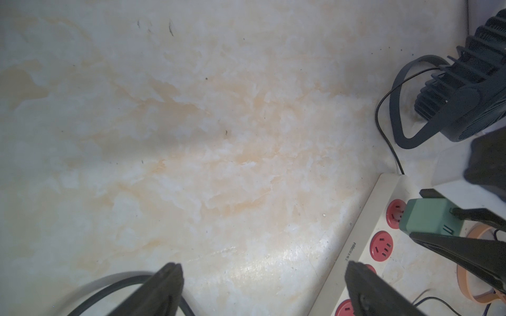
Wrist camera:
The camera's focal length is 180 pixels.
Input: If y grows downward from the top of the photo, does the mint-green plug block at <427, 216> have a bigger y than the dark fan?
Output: Yes.
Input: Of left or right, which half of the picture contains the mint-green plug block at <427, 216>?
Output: Right.
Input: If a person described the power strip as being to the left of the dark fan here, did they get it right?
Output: Yes.
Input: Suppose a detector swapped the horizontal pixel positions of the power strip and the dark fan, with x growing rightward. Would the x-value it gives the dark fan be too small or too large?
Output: Too small.
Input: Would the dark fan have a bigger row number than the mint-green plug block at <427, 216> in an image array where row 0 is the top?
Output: No.
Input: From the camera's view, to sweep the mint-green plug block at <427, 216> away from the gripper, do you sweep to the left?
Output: No.
